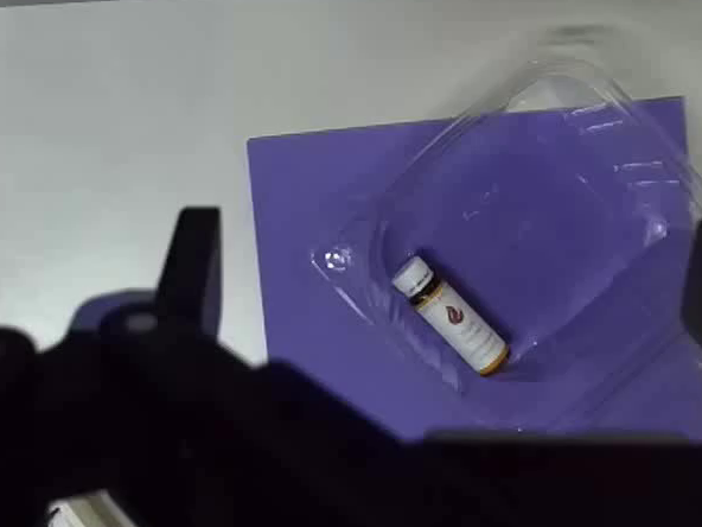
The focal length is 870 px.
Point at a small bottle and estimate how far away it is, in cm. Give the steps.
Position in the image: (425, 289)
Opposite edges: (402, 266), (501, 367)
Size in pixels = √((501 - 402)² + (367 - 266)²) = 141 px
True size ≈ 8.1 cm
Distance = focal length · true size / size in pixels = 870 · 8.1 / 141 = 50.0 cm
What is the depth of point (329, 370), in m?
0.527
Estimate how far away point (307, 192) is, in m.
0.526
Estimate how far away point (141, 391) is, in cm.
10.4
